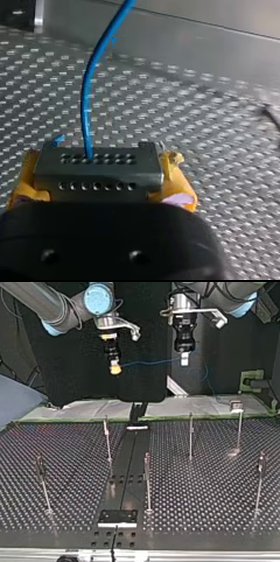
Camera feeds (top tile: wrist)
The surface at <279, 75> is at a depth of 17 inches.
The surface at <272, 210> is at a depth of 20 inches.
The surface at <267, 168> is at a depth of 19 inches.
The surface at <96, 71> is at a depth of 18 inches.
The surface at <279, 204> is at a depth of 20 inches.
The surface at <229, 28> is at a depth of 17 inches.
